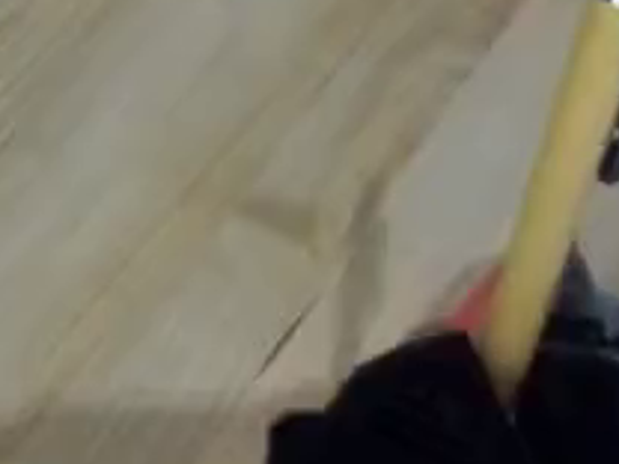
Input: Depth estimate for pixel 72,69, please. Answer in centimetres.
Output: about 43.9 cm
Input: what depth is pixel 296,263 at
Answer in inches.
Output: about 16.7 in
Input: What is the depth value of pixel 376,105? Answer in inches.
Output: about 17.7 in
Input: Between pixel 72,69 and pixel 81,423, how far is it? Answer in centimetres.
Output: about 14.4 cm
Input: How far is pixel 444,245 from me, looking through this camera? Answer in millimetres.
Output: about 434 mm
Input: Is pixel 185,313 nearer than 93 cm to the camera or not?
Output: yes
